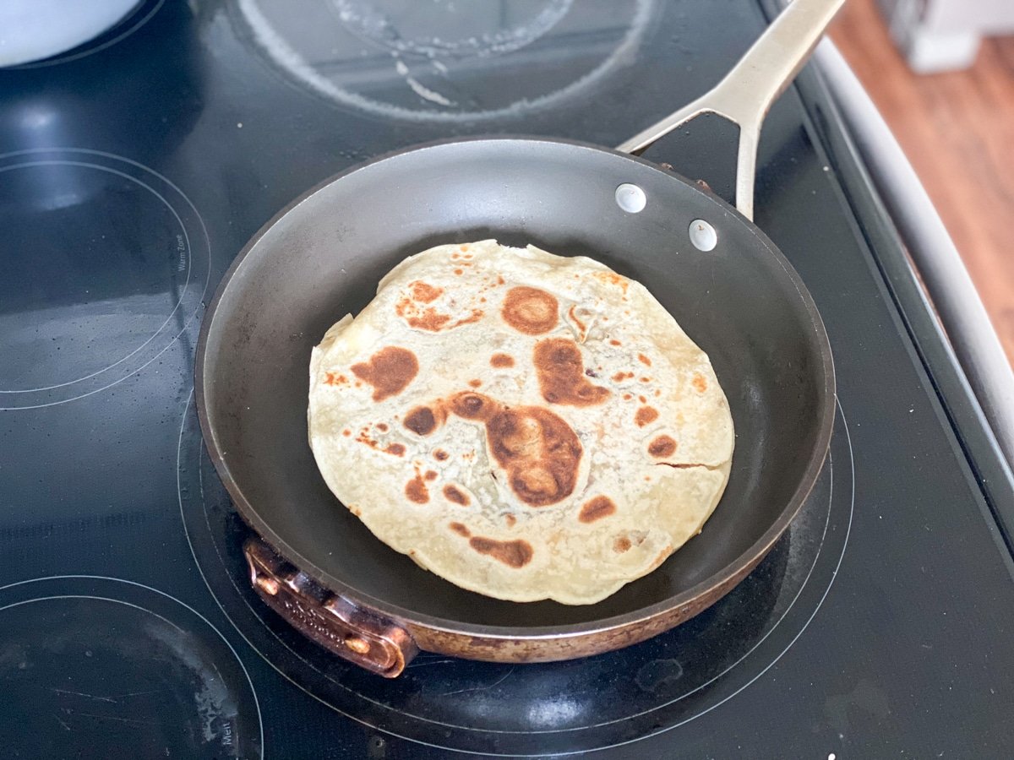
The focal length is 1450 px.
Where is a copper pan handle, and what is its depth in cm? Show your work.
Pixel: (329, 615)
Opposite edges: (243, 552), (404, 665)
Size in the image = √((404 − 243)² + (665 − 552)²) = 197 px
Actual size ≈ 8.7 cm
Depth = focal length × actual size / size in the image = 1450 × 8.7 / 197 = 64.0 cm
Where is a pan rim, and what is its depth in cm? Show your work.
Pixel: (523, 630)
Opposite edges: (198, 402), (822, 458)
Size in the image = √((822 − 198)² + (458 − 402)²) = 627 px
Actual size ≈ 27.6 cm
Depth = focal length × actual size / size in the image = 1450 × 27.6 / 627 = 63.8 cm
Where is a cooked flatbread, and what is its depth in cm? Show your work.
Pixel: (519, 422)
Opposite edges: (313, 361), (726, 480)
Size in the image = √((726 − 313)² + (480 − 361)²) = 430 px
Actual size ≈ 22.5 cm
Depth = focal length × actual size / size in the image = 1450 × 22.5 / 430 = 75.9 cm
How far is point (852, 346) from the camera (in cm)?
78.9
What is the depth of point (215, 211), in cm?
84.0
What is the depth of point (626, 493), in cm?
73.9
